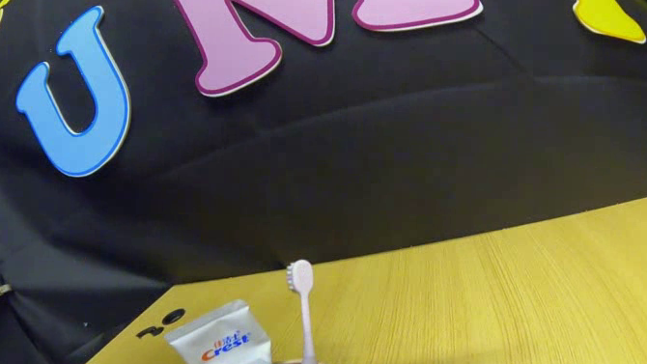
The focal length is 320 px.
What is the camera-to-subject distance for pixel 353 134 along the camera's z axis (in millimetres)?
375

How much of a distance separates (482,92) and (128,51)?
1.531 feet

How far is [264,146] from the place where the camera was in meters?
0.397

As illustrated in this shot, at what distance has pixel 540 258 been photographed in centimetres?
30.3

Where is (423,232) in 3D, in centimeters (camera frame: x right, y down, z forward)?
(14.4, 7.6, 42.2)

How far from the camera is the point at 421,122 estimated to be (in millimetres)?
355

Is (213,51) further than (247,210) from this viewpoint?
No

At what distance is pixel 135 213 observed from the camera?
479 millimetres

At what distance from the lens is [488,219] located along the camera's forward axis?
394 millimetres

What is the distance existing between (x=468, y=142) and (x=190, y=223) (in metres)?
0.437

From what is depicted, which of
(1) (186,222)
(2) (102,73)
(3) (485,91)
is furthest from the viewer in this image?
(1) (186,222)

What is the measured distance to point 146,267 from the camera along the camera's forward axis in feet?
1.806

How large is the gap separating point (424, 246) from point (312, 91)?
0.286 metres

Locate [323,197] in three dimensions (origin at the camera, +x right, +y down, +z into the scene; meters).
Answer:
(0.000, 0.023, 0.421)

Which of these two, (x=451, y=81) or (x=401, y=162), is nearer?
(x=451, y=81)

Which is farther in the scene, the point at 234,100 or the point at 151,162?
the point at 151,162

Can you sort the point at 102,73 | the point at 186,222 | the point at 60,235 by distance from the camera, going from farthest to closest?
1. the point at 60,235
2. the point at 186,222
3. the point at 102,73

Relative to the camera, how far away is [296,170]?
40.7cm

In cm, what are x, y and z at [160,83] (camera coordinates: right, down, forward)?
(-21.5, -16.7, 37.0)

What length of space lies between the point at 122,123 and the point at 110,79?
3.33 inches

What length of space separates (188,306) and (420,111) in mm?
520

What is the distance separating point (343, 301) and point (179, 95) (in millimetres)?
378

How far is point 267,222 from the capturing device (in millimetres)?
455
